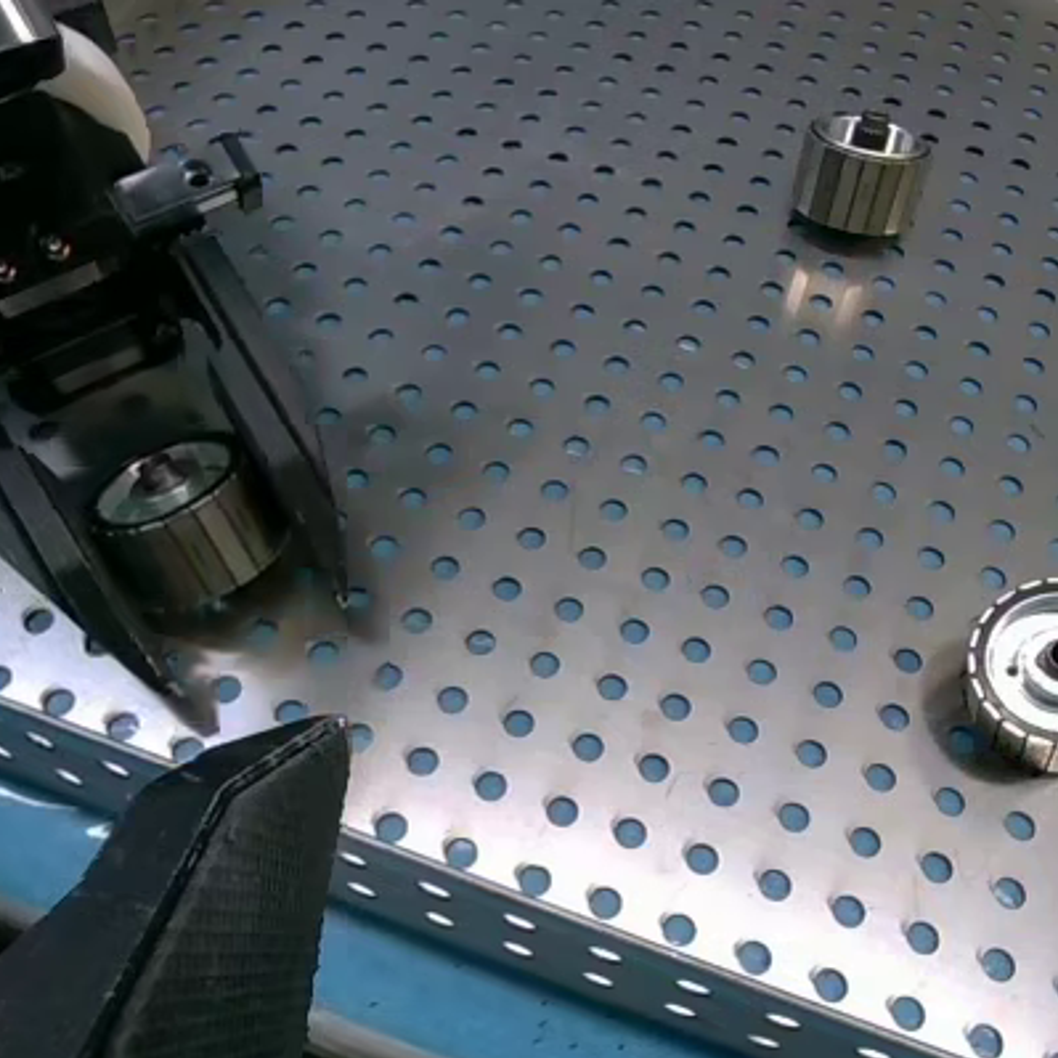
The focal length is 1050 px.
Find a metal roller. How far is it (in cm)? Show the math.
Location: (186, 531)
Endpoints: (141, 458), (227, 595)
Apparent size = sqrt((227 - 141)^2 + (595 - 458)^2) = 162 px
Physical size: about 3.5 cm
Depth = focal length * physical size / apparent size = 1050 * 3.5 / 162 = 22.7 cm
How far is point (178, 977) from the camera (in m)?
0.066
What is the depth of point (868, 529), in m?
0.255
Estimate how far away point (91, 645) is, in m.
0.223
